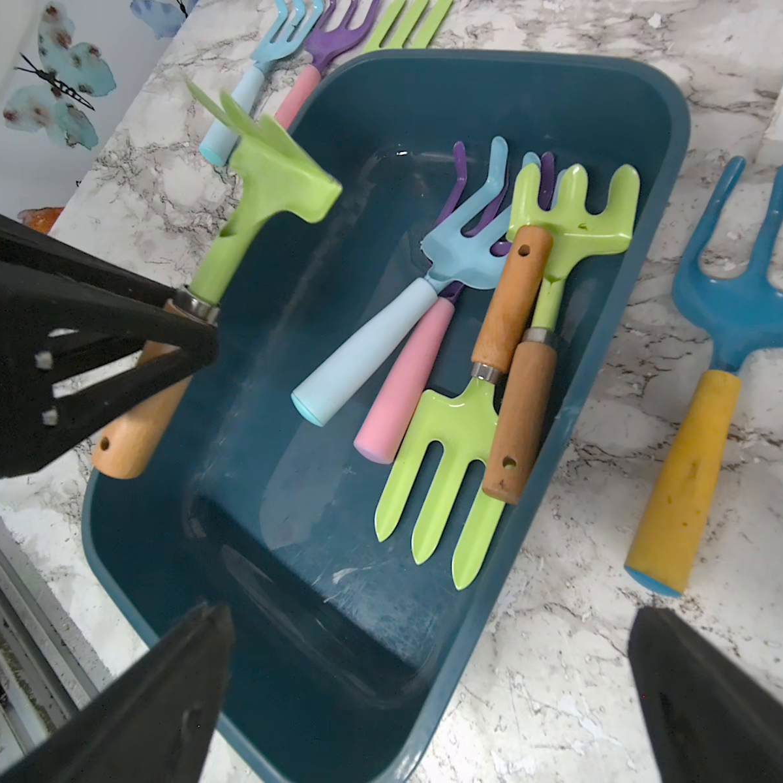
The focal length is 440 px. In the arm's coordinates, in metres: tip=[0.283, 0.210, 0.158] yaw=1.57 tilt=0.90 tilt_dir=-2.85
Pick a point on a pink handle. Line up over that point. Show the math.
Pink handle: at (378, 442)
Going straight down, the gripper lands at: (487, 616)
Error right in the image ≈ -0.068 m
Error up in the image ≈ 0.078 m
Image right, in the arm's axes = (cos(yaw), sin(yaw)) = (cos(1.57), sin(1.57)) = (0.001, 1.000)
Image up, in the arm's axes = (-sin(yaw), cos(yaw)) = (-1.000, 0.001)
Move = error right × image right + error up × image up = -0.068 × (0.001, 1.000) + 0.078 × (-1.000, 0.001) = (-0.078, -0.068) m
Goal = tip + move = (0.283, 0.210) + (-0.078, -0.068) = (0.205, 0.142) m
Distance to move = √((-0.078)² + (-0.068)²) = 0.103 m
Already lined up (within 0.02 m)? 0.103 ≥ 0.02, so no
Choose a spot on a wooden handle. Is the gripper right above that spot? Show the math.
Wooden handle: at (513, 300)
Going straight down, the gripper lands at: (487, 616)
Error right in the image ≈ 0.014 m
Error up in the image ≈ 0.141 m
Image right, in the arm's axes = (cos(yaw), sin(yaw)) = (cos(1.57), sin(1.57)) = (0.001, 1.000)
Image up, in the arm's axes = (-sin(yaw), cos(yaw)) = (-1.000, 0.001)
Move = error right × image right + error up × image up = 0.014 × (0.001, 1.000) + 0.141 × (-1.000, 0.001) = (-0.141, 0.014) m
Goal = tip + move = (0.283, 0.210) + (-0.141, 0.014) = (0.142, 0.224) m
Distance to move = √((-0.141)² + 0.014²) = 0.142 m
Lined up (within 0.02 m)? 0.142 ≥ 0.02, so no
